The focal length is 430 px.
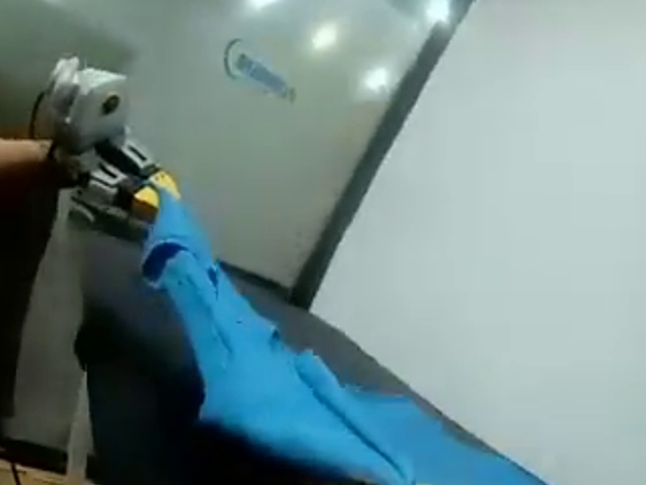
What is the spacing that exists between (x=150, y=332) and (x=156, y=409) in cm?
19.6

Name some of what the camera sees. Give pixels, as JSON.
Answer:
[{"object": "cloth", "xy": [307, 403]}]

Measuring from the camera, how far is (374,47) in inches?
48.57

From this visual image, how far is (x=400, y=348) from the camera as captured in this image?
0.988m

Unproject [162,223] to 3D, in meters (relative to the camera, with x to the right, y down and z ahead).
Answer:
(-0.145, -0.019, 0.365)

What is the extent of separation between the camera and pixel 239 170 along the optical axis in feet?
3.794

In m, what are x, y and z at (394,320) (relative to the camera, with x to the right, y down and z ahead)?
(0.176, 0.193, 1.035)

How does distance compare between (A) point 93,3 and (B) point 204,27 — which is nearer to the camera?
(A) point 93,3

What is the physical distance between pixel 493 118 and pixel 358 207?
48.8cm

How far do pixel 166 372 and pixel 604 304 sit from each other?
0.721 meters

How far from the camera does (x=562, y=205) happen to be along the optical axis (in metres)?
0.788

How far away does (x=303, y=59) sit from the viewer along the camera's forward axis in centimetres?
114.0

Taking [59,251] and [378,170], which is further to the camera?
[378,170]

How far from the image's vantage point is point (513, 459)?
665 mm

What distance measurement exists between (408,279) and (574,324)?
446mm

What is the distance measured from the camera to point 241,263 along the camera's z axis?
124.0 centimetres

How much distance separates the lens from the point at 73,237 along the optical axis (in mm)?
989

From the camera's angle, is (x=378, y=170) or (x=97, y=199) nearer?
(x=97, y=199)
